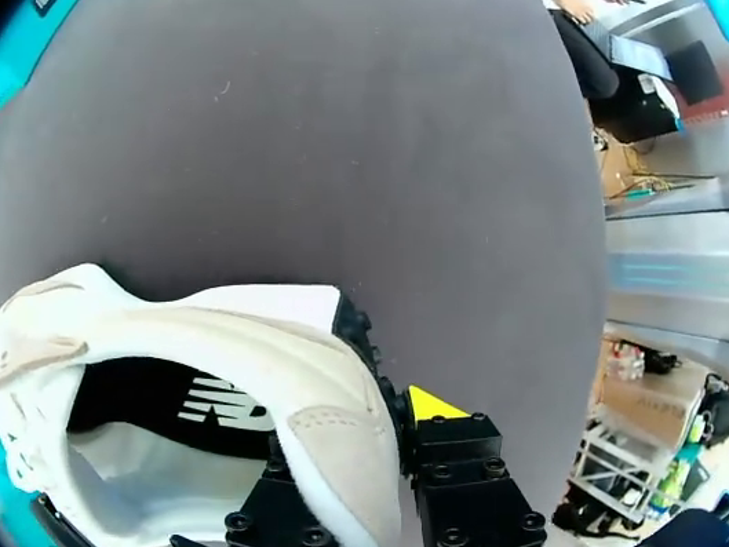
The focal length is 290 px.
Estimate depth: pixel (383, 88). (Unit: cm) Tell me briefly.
Pixel (383, 88) is at a depth of 16.8cm.

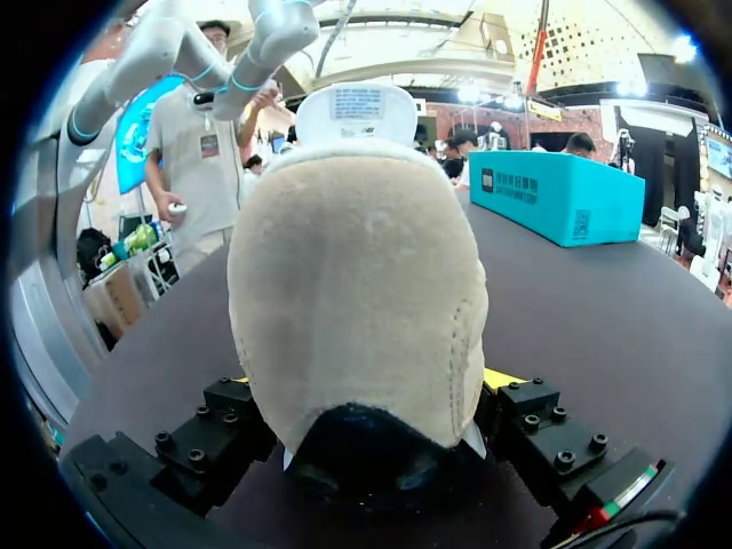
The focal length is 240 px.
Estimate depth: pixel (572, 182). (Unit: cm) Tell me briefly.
Pixel (572, 182) is at a depth of 23.8cm.

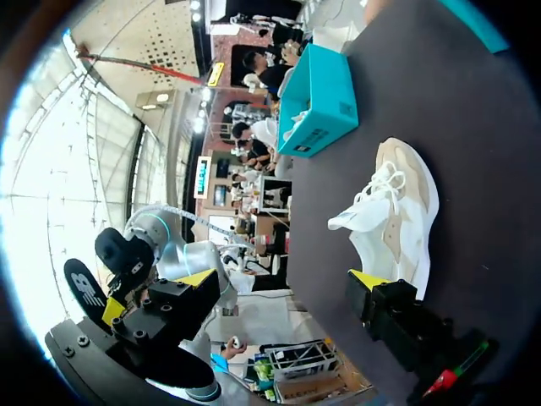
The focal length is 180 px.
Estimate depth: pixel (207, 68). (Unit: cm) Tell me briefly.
Pixel (207, 68) is at a depth of 438.9cm.

